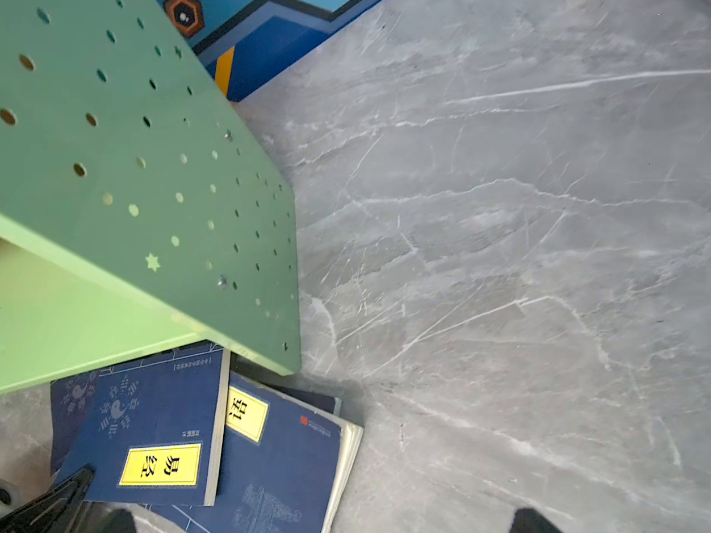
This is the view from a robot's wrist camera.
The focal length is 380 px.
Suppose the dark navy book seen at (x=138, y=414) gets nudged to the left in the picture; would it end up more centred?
no
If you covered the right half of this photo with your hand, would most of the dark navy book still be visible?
yes
